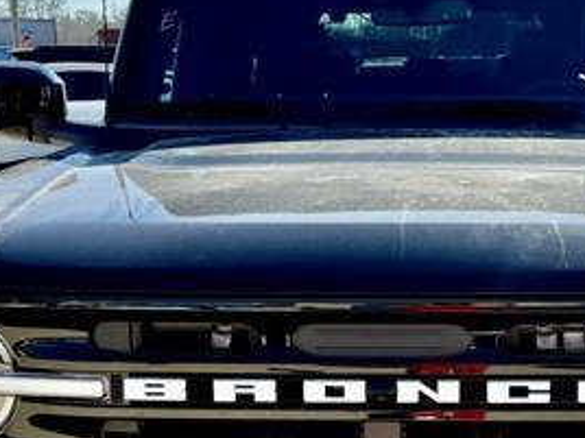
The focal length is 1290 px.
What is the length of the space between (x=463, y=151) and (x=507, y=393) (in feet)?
3.40

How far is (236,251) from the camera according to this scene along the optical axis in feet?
7.50

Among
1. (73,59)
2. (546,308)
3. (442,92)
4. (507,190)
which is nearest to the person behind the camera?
(546,308)

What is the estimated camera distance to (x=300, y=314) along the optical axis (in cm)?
220

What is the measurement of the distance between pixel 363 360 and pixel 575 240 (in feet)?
1.42

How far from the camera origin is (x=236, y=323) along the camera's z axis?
222 centimetres

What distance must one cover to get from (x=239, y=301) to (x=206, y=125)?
4.78 ft

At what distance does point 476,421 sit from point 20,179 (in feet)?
4.23

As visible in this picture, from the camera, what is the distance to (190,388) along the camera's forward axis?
223 centimetres

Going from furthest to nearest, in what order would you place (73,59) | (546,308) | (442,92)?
(73,59)
(442,92)
(546,308)

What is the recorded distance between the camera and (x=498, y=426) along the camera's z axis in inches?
86.1

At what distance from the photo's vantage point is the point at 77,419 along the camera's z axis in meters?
2.29

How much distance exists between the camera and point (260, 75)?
147 inches

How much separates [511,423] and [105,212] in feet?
2.95

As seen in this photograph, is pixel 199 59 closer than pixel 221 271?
No

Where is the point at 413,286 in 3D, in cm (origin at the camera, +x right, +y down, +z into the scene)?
(20, 11, 218)

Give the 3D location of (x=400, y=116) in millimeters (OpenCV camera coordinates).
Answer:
(297, -280, 3560)

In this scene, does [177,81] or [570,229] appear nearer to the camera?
[570,229]

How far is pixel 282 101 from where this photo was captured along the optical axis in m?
3.64

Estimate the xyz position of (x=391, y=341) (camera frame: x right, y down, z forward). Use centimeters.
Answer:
(17, 21, 220)

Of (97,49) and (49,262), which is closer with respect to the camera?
(49,262)

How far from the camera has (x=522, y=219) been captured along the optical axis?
2.36 metres

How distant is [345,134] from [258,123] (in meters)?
0.31
